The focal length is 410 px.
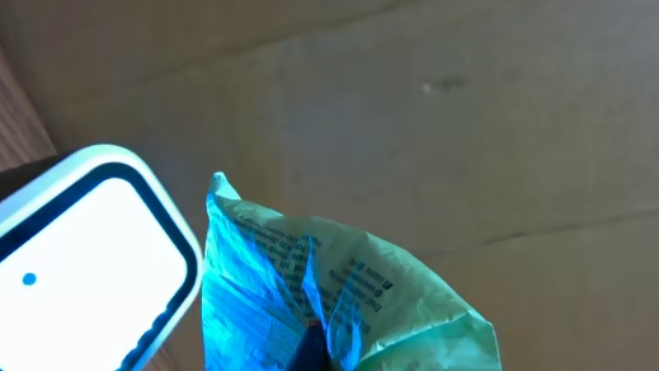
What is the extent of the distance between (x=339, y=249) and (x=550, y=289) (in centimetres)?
22.8

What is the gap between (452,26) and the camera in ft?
0.721

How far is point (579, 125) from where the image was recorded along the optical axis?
228 mm

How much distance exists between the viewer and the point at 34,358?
0.140 meters

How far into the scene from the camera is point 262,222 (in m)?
0.124

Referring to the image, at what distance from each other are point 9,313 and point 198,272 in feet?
0.261

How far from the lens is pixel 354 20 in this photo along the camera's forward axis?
22.6cm

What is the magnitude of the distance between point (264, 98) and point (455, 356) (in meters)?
0.197

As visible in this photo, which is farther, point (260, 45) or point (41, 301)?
point (260, 45)

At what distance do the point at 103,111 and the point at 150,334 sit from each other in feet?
0.497

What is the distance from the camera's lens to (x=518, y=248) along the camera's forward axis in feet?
0.853

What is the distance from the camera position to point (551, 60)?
0.716 ft

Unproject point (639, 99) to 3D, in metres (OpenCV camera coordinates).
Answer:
(0.172, -0.048, 0.219)

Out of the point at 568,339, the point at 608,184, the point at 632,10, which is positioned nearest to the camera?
the point at 632,10

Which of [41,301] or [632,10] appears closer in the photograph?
[41,301]

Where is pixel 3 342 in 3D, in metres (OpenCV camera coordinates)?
(-0.103, 0.050, 0.133)

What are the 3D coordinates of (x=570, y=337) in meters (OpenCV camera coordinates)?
(0.172, 0.108, 0.279)

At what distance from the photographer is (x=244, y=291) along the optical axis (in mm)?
122

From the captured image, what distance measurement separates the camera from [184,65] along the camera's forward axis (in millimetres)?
246

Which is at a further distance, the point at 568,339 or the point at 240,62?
the point at 568,339

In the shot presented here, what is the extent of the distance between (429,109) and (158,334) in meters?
0.181

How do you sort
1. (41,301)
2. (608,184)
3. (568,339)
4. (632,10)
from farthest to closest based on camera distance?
(568,339), (608,184), (632,10), (41,301)

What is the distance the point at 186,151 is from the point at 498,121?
0.627 feet
